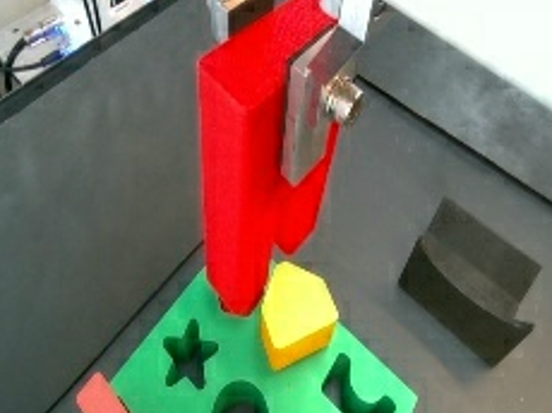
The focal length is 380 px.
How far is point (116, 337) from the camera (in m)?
0.431
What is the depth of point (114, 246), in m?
0.423
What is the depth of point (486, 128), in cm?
54.8
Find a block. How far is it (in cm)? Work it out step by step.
Position in the image: (301, 313)
Opposite edges: (262, 315), (337, 315)
Size in the image = 337 - 262 = 75 px
True size ≈ 6.6 cm
Depth = focal length · true size / size in the image = 380 · 6.6 / 75 = 33.4 cm
